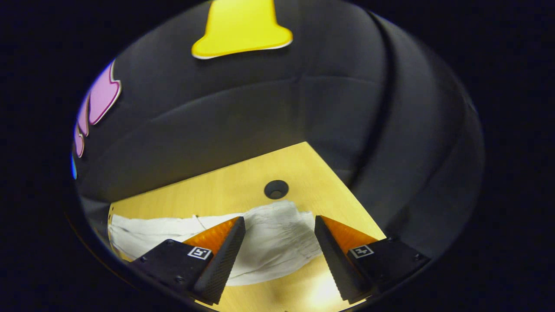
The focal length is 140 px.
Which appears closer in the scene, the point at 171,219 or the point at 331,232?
the point at 331,232

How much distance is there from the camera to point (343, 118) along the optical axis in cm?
34.2

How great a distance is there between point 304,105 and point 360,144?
315mm

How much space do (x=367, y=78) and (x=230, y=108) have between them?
0.326m

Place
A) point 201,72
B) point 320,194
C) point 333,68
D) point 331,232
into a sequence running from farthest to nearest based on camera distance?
point 320,194, point 333,68, point 201,72, point 331,232

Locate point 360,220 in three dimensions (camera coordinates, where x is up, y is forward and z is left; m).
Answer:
(-0.140, 0.220, -0.166)

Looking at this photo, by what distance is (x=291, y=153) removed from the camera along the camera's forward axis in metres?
0.392

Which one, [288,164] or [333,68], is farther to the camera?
[288,164]

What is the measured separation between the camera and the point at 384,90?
27.5 cm

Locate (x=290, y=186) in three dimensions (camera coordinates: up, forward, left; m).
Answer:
(-0.071, 0.317, -0.028)

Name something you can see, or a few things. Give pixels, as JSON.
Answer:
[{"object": "legs", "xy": [148, 232]}]

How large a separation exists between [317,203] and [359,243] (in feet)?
0.654

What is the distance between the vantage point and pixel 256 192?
314mm

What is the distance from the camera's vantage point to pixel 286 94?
0.761 ft

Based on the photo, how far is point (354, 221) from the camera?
0.220 meters

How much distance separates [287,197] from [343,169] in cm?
32.0

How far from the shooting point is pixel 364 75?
0.724ft

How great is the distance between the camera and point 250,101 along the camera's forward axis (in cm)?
22.0
